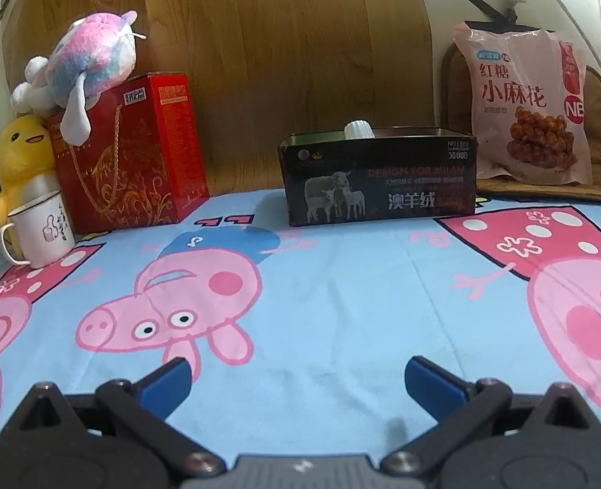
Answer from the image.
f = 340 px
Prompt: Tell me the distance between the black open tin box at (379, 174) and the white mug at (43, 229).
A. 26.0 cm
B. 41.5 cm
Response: B. 41.5 cm

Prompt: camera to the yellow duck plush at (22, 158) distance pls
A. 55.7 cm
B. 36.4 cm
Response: B. 36.4 cm

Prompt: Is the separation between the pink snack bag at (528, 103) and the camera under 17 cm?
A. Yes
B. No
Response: B. No

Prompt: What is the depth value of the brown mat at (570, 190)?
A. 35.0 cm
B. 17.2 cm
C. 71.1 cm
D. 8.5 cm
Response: A. 35.0 cm

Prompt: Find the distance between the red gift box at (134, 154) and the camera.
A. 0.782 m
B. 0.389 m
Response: B. 0.389 m

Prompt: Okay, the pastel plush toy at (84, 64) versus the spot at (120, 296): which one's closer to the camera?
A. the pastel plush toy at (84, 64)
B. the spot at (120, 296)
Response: B. the spot at (120, 296)

